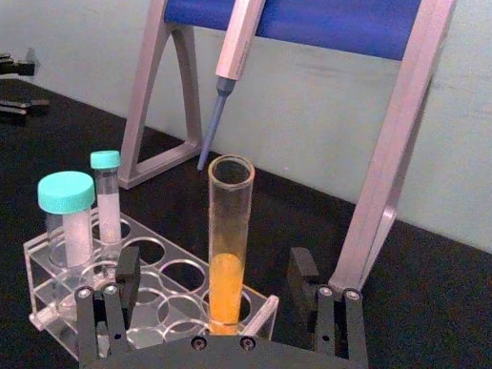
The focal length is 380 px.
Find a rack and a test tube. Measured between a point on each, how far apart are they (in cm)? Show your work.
Rack: at (48, 293), depth ≈ 26.5 cm
Test tube: at (230, 235), depth ≈ 16.3 cm
Offset in the image plane ≈ 13.8 cm
Depth offset = 26.5 - 16.3 = 10.2 cm
Distance = sqrt(offset in the image plane^2 + depth offset^2) = sqrt(13.8^2 + 10.2^2) = 17.2 cm
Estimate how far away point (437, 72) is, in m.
0.391
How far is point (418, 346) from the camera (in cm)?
29.0
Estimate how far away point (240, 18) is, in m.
0.343
